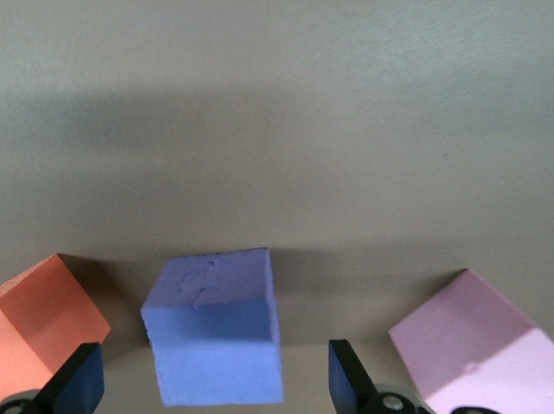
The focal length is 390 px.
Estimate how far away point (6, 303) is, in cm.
19.3
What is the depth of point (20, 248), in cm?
24.2
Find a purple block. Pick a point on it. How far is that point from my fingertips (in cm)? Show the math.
Where the fingertips would meet: pixel (216, 346), depth ≈ 16.4 cm
Purple block: pixel (213, 329), depth ≈ 17.7 cm
Forward = object depth − fingertip depth = 17.7 − 16.4 = 1.3 cm
Right of the fingertips ≈ -0.2 cm
Down from the fingertips ≈ -0.3 cm
Total distance = √(forward² + right² + down²) = √(1.3² + (-0.2)² + (-0.3)²) = 1.3 cm
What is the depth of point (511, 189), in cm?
20.7
